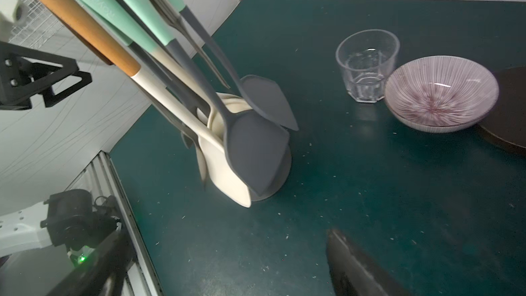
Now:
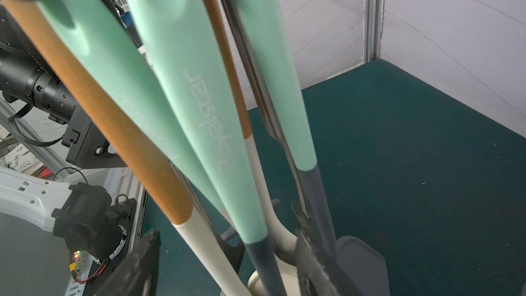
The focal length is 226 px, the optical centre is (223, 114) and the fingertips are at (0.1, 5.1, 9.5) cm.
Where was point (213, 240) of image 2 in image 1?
[163, 84]
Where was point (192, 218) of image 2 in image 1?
[141, 70]
